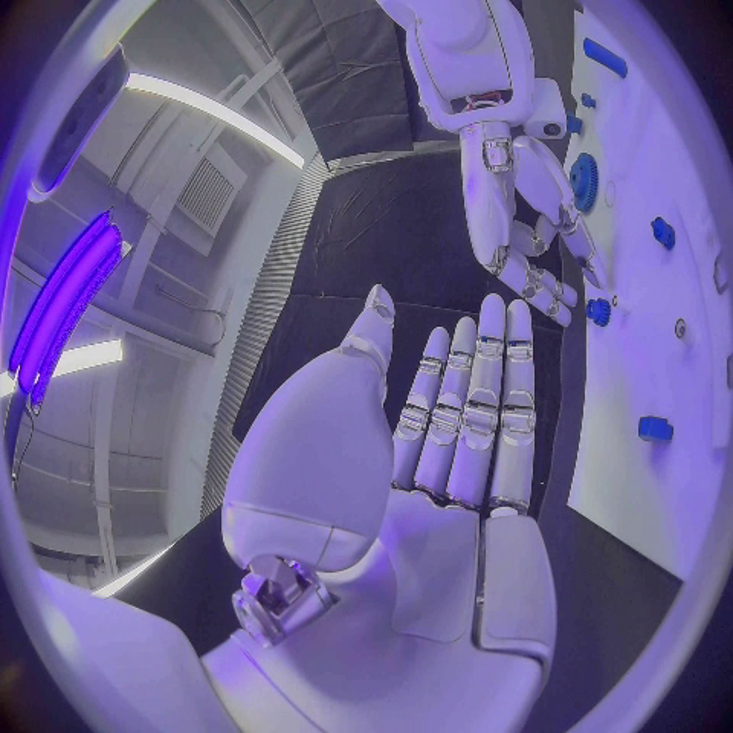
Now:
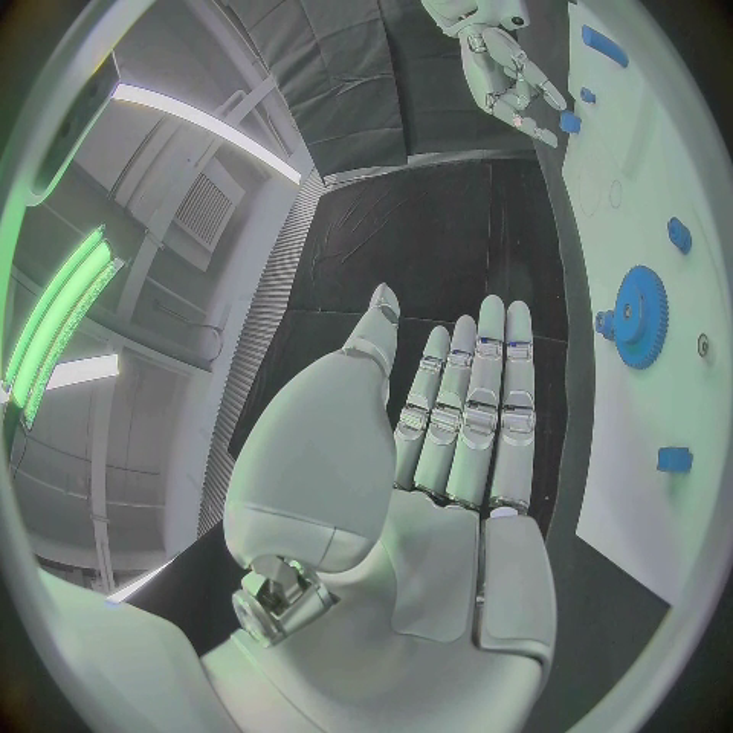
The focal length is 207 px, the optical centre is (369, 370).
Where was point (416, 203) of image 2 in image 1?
[419, 191]
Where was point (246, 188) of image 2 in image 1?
[248, 172]
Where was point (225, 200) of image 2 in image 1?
[227, 185]
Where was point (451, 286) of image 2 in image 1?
[453, 274]
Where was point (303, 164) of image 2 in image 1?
[306, 148]
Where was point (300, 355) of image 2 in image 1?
[303, 338]
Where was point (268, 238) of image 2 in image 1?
[270, 223]
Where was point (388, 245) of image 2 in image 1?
[392, 232]
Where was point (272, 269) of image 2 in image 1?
[275, 254]
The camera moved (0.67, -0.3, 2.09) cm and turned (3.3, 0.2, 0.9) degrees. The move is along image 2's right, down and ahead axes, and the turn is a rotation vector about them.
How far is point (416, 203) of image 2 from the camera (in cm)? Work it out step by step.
In image 1: (419, 191)
Lens distortion: too large to triangulate
Depth by eye ≈ 87.1 cm
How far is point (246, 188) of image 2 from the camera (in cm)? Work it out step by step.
In image 1: (248, 172)
Lens distortion: too large to triangulate
Depth by eye ≈ 175.7 cm
